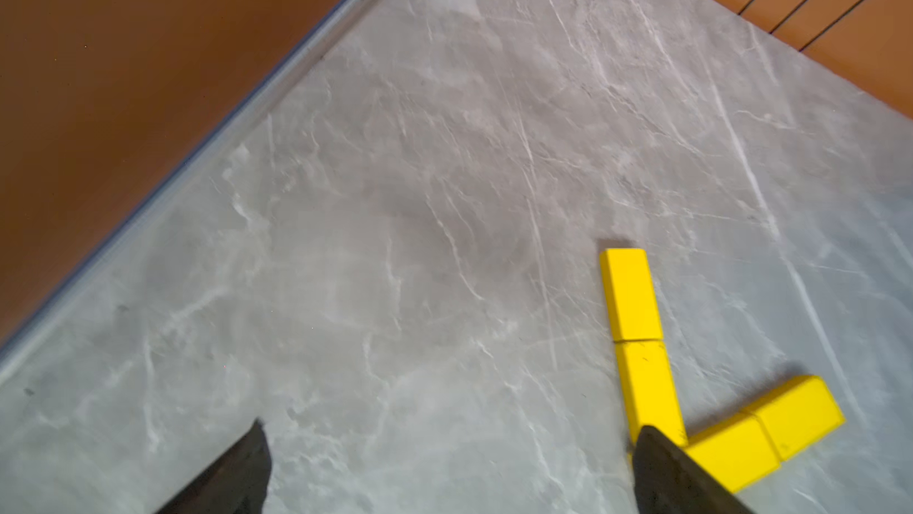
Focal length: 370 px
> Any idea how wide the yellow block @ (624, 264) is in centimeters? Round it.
3 cm
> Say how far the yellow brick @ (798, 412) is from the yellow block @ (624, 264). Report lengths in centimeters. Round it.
15 cm
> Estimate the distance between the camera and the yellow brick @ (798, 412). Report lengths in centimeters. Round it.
25 cm
